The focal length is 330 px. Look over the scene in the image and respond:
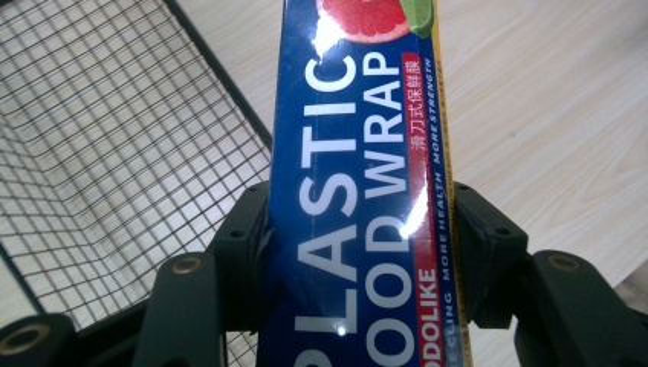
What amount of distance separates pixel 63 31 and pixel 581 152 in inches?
17.08

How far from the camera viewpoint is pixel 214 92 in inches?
10.30

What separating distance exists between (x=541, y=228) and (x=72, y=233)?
0.365m

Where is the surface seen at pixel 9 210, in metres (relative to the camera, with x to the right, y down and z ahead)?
(-0.229, 0.019, 0.240)

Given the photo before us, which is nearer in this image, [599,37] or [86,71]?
[86,71]

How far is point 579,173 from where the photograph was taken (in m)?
0.280

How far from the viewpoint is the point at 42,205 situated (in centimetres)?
24.0

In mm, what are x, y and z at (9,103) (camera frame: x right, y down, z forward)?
(-236, -61, 248)

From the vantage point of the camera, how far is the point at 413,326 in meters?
0.070

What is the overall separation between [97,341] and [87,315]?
0.227m

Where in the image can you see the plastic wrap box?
(359, 201)

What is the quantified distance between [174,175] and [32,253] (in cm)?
11.4

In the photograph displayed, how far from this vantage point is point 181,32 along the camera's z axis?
264mm

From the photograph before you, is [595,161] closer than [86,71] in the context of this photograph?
No

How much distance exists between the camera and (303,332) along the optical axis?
72mm

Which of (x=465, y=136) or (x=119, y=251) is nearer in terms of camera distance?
(x=119, y=251)

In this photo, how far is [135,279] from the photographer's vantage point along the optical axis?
243 mm

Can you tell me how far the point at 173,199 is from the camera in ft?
0.822
